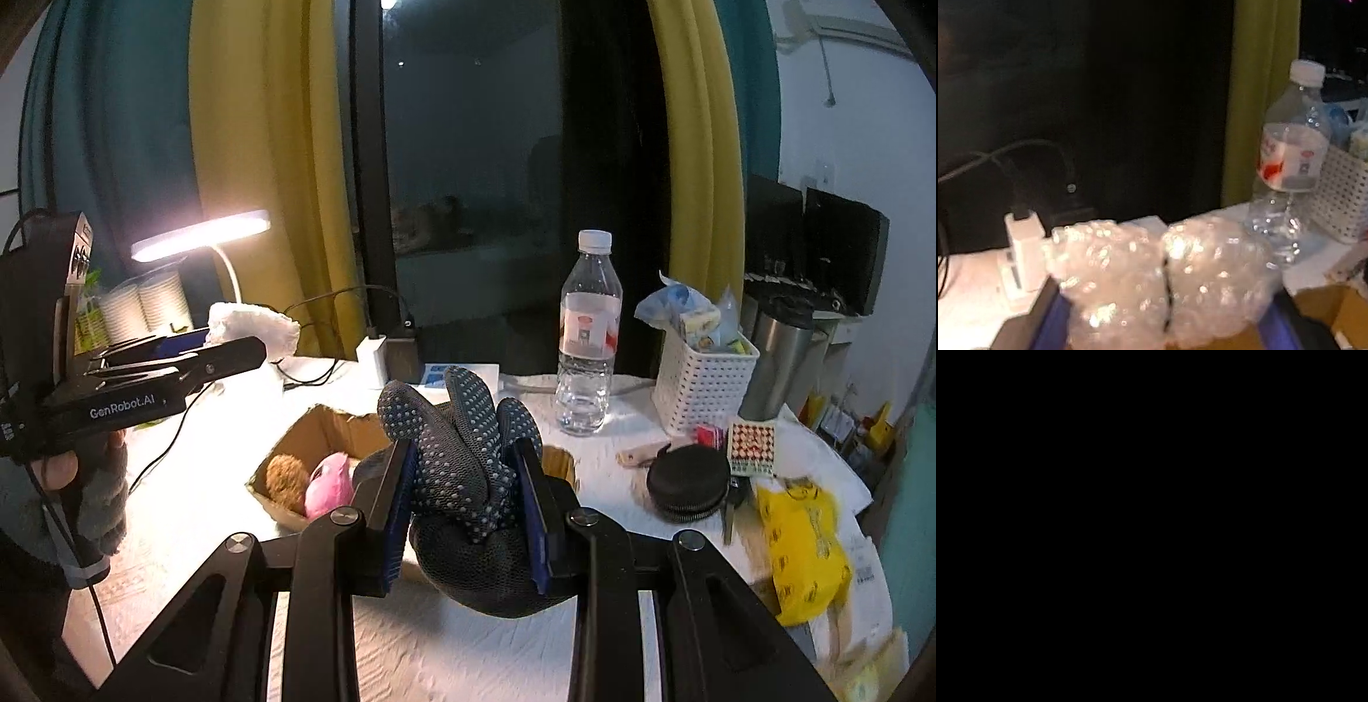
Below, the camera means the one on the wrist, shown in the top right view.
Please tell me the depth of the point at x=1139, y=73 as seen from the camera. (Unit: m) about 0.972 m
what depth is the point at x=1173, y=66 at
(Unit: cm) about 104.4 cm
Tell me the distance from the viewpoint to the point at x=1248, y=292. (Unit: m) about 0.102 m
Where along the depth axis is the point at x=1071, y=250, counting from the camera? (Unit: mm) about 106 mm
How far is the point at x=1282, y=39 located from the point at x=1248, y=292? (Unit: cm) about 102.3 cm
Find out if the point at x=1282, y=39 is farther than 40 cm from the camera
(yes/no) yes
